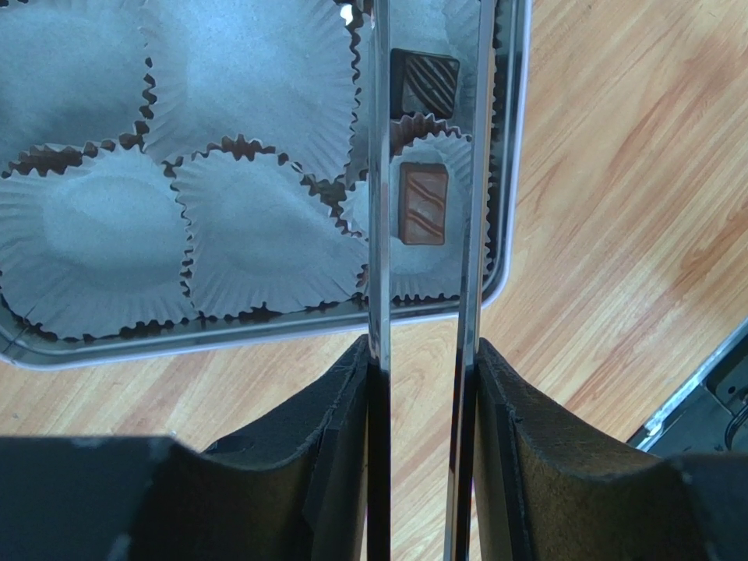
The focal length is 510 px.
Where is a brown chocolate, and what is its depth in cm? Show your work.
Position in the image: (423, 202)
Edge pixels: (420, 245), (424, 164)
Span in pixels = sqrt((424 - 420)^2 + (245 - 164)^2) = 81 px
Physical span: about 3.5 cm
Distance from the camera = focal length * physical span / span in pixels = 510 * 3.5 / 81 = 22.0 cm
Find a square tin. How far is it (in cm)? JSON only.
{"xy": [512, 175], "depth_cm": 18.8}
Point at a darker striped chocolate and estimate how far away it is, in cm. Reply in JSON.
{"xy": [424, 82], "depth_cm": 19.7}
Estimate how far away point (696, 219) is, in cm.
29.1
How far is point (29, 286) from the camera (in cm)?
17.6
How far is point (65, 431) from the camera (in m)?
0.234
